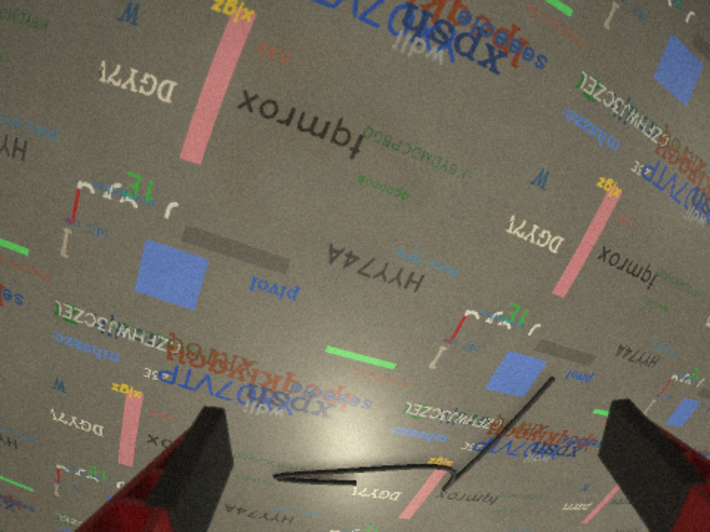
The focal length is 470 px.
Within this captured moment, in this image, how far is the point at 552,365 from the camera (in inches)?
9.76

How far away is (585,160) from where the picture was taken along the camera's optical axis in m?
0.197

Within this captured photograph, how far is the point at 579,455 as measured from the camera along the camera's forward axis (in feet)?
0.959

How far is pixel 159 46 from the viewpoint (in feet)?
0.510

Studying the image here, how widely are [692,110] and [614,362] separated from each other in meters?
0.157

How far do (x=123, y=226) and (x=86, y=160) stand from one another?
0.033 metres

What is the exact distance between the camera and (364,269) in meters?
0.206

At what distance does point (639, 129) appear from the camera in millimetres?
193

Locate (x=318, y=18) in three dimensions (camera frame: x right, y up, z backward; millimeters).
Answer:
(-14, 93, -160)

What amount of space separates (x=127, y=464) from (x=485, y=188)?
0.250 metres

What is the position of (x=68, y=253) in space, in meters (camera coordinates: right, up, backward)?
(-0.129, 0.006, -0.184)

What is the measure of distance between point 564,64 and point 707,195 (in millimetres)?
128

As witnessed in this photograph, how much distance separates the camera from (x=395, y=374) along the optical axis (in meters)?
0.234

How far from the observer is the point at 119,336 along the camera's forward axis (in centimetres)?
20.5

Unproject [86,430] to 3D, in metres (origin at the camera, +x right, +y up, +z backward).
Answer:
(-0.154, -0.094, -0.227)

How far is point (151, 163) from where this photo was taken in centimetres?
17.4

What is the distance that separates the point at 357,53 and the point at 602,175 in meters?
0.129
